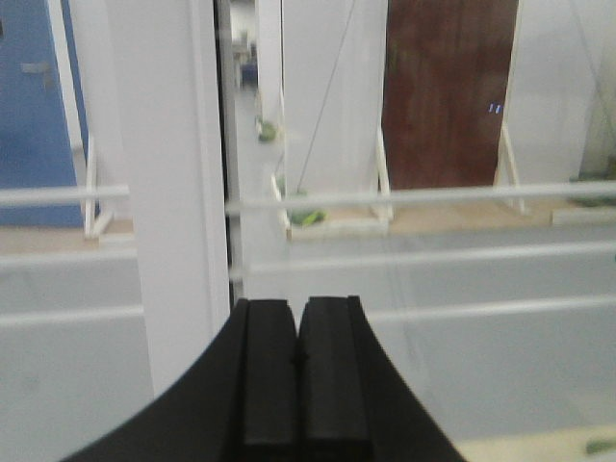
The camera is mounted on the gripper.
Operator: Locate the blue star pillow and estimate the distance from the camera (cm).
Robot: no blue star pillow in view
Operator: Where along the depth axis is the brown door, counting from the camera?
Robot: 48.1 centimeters
